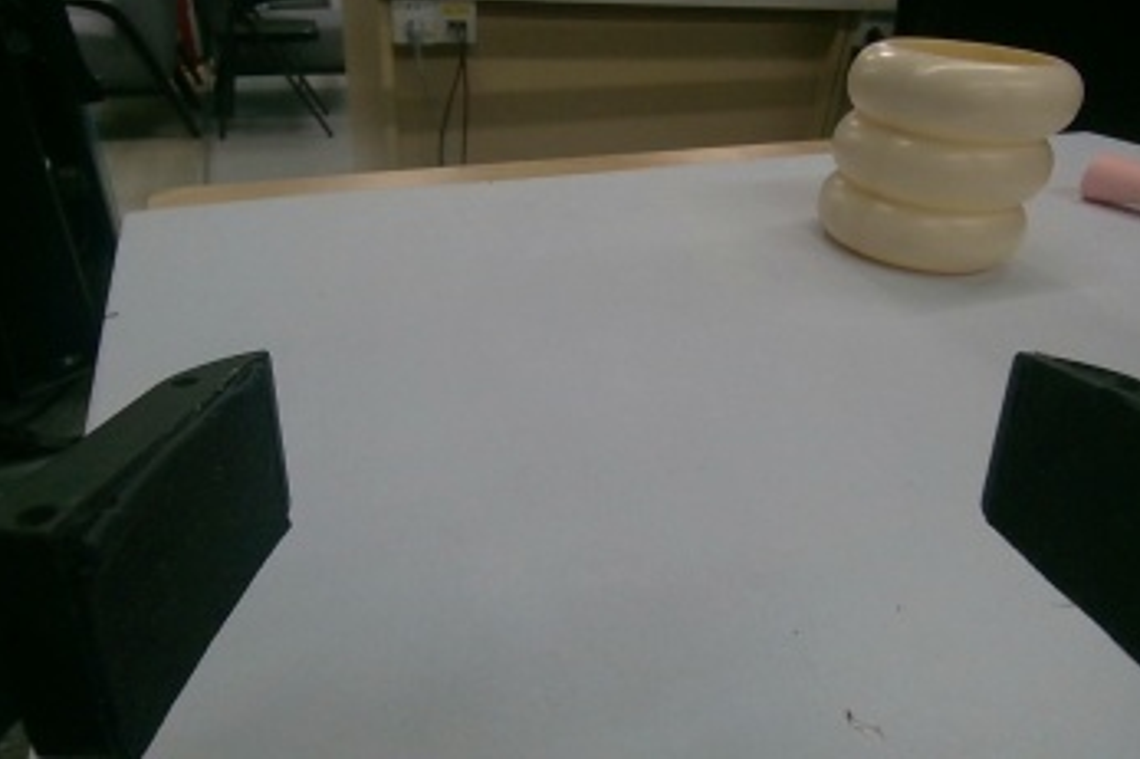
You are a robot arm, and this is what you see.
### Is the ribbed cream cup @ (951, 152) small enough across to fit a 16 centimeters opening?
yep

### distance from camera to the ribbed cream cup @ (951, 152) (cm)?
32.9

